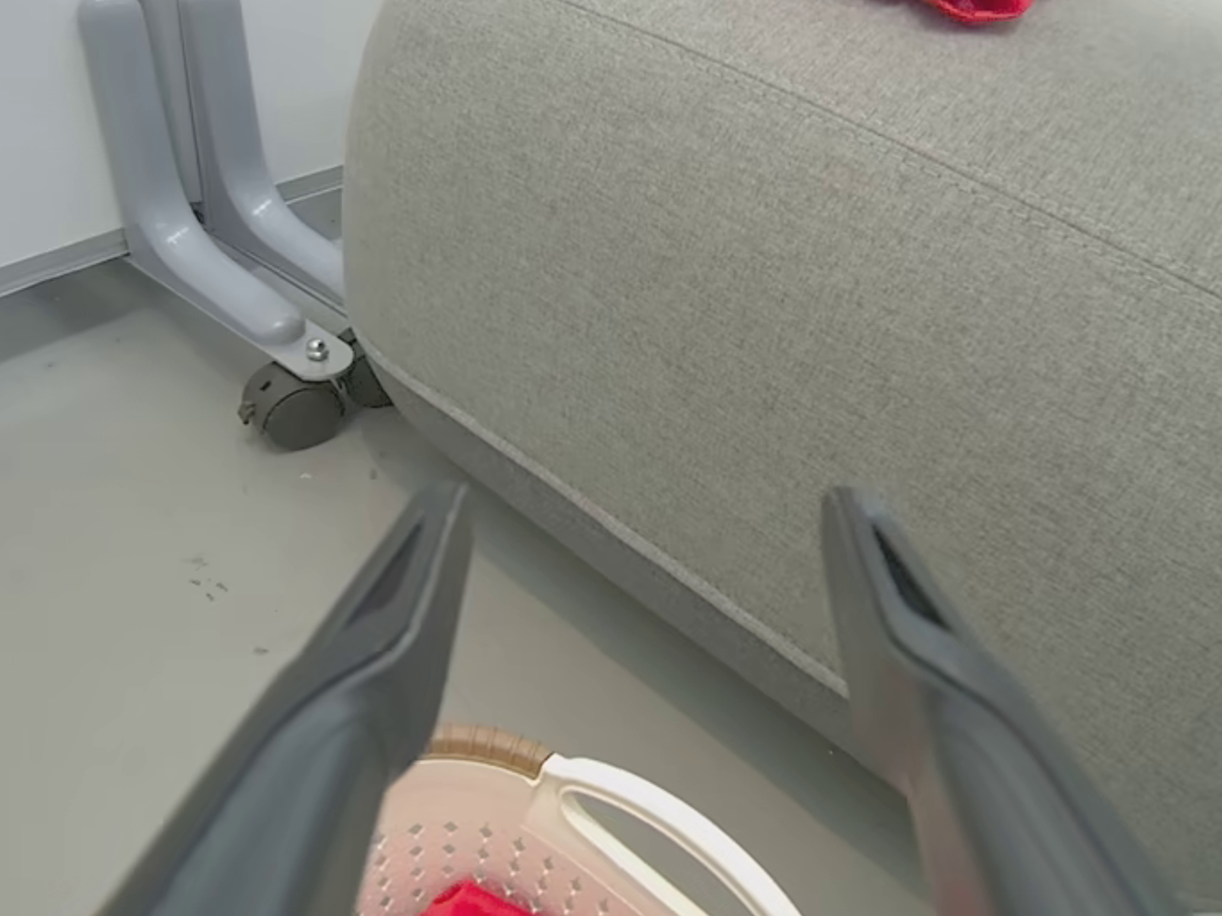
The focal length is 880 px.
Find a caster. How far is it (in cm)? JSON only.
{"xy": [290, 407], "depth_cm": 56.7}
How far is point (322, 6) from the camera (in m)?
0.642
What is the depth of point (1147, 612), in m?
0.286
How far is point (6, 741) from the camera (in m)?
0.413
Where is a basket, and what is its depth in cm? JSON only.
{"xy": [489, 827], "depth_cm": 31.5}
